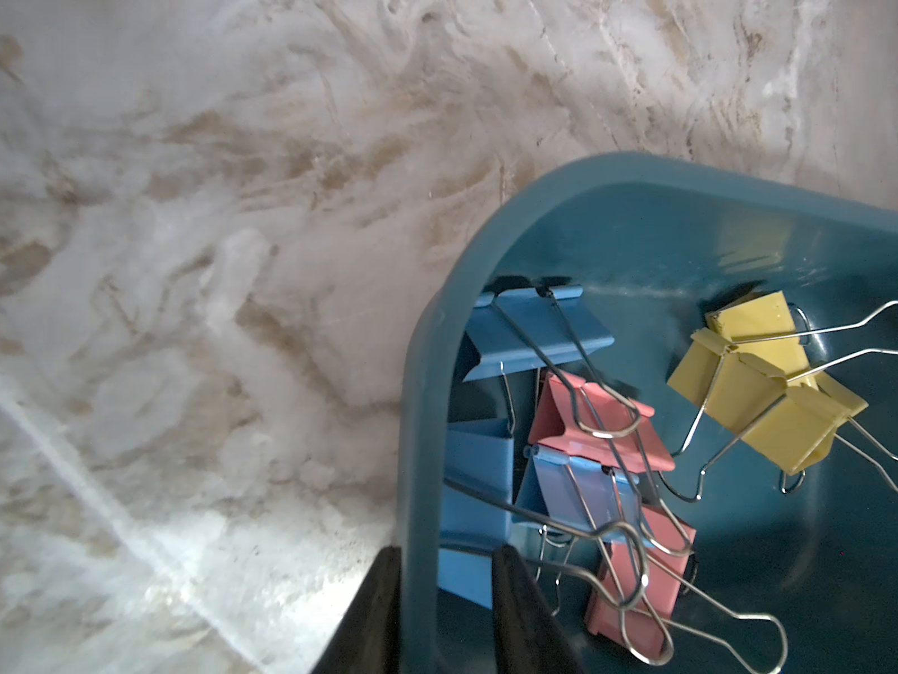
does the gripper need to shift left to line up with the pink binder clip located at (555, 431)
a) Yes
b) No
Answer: b
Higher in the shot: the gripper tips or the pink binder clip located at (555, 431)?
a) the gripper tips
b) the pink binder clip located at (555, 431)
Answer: b
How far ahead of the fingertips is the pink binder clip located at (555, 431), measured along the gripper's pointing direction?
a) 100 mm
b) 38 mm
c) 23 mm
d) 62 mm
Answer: b
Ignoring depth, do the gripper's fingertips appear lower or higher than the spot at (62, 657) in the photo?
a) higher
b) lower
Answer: a
